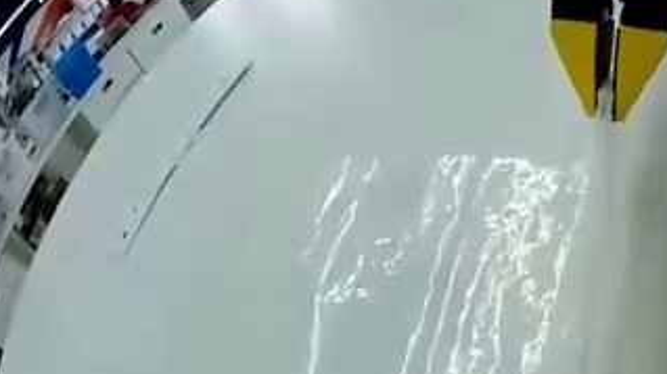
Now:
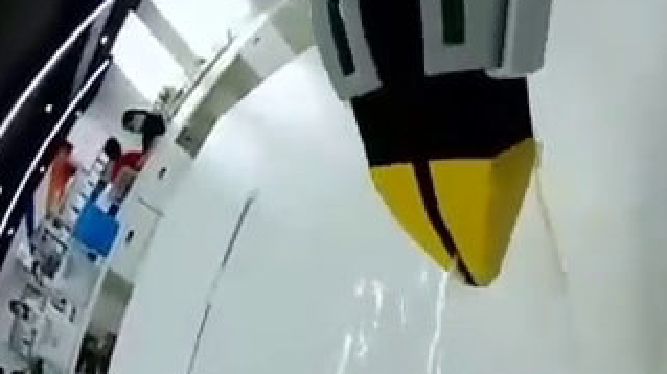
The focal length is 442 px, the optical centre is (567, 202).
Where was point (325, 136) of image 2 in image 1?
[334, 27]
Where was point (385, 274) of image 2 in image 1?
[371, 177]
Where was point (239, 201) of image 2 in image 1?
[231, 70]
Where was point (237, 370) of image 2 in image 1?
[186, 241]
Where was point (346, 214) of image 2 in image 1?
[342, 107]
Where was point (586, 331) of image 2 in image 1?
[573, 285]
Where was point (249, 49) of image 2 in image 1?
out of view
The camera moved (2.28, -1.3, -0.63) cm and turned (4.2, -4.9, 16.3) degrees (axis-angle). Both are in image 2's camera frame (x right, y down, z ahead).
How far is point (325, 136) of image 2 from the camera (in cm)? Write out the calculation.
Same point in image 1: (334, 27)
Lens distortion: too large to triangulate
Depth by eye ~ 46.0 cm
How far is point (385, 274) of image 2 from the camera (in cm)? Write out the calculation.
Same point in image 1: (371, 177)
Lens distortion: too large to triangulate
Depth by eye ~ 27.9 cm
